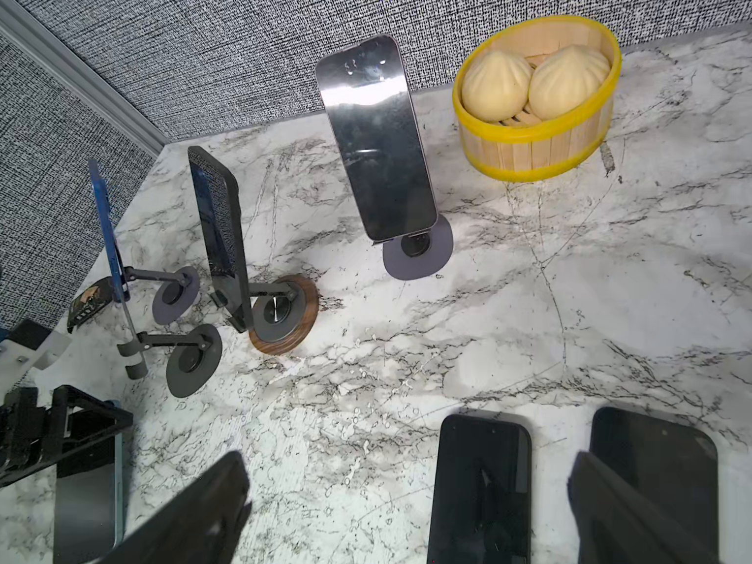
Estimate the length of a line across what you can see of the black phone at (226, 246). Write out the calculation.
Real size ≈ 15.2 cm
Opposite edges: (209, 154), (242, 331)
Apparent size = √((242 - 209)² + (331 - 154)²) = 180 px
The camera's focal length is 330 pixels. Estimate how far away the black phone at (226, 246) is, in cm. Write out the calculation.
Distance from the camera = focal length × real size / apparent size = 330 × 15.2 / 180 = 27.9 cm
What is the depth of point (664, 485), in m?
0.218
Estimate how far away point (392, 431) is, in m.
0.300
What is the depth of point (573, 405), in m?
0.262
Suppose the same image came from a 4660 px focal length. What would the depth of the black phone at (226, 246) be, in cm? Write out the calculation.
Distance from the camera = focal length × real size / apparent size = 4660 × 15.2 / 180 = 393.5 cm
